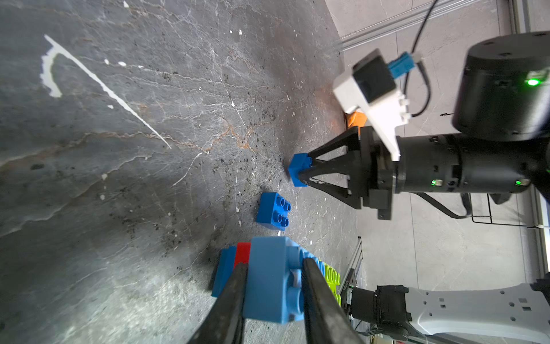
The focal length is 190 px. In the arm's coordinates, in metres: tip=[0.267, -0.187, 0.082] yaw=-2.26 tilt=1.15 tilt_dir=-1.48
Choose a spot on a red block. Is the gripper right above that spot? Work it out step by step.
Red block: at (243, 246)
Where the gripper would land: (274, 273)
Gap right in the picture: about 0.017 m, ignoring height (the point only appears left of the landing spot because of the viewpoint)
Gap up in the picture: about 0.006 m
Picture right, in the arm's axes = (cos(yaw), sin(yaw)) = (cos(-2.26), sin(-2.26)) = (-0.636, -0.772)
Picture up, in the arm's axes = (-sin(yaw), cos(yaw)) = (0.772, -0.636)
Move = gap right * picture right + gap up * picture up = 0.017 * (-0.636, -0.772) + 0.006 * (0.772, -0.636) = (-0.006, -0.017) m
Target = tip + move = (0.267, -0.187) + (-0.006, -0.017) = (0.261, -0.204) m
Distance to move = sqrt((-0.006)^2 + (-0.017)^2) = 0.018 m
Lined up (within 0.02 m)? 0.018 < 0.02, so yes
